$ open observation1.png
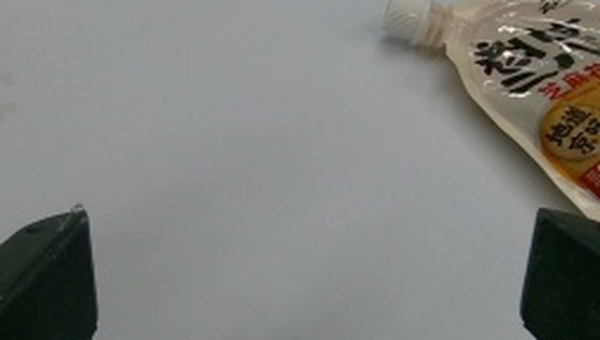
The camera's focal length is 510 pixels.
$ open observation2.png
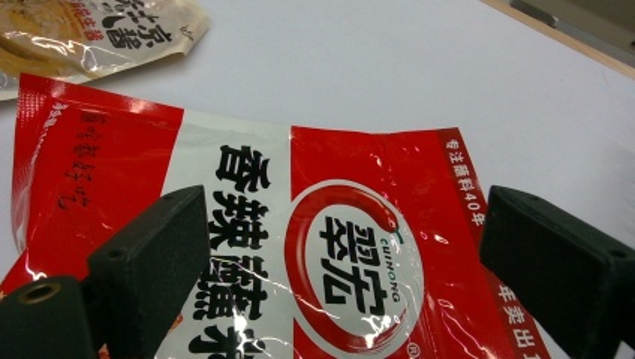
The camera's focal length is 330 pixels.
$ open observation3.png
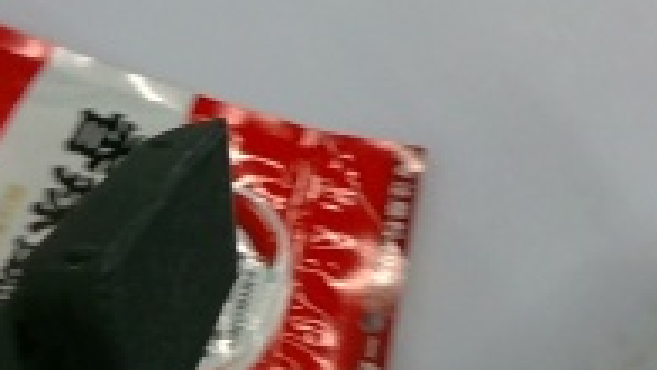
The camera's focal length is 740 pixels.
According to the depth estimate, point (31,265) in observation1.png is 7.3 cm from the camera.
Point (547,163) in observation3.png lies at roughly 34.2 cm from the camera.
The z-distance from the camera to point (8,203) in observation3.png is 27.4 cm.
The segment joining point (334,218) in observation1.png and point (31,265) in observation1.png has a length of 11.8 cm.
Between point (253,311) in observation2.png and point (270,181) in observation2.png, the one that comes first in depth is point (253,311) in observation2.png.
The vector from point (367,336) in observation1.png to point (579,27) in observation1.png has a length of 17.2 cm.
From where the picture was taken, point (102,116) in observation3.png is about 29.9 cm away.
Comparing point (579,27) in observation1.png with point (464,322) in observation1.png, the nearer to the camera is point (464,322) in observation1.png.
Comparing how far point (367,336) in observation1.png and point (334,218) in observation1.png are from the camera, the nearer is point (367,336) in observation1.png.
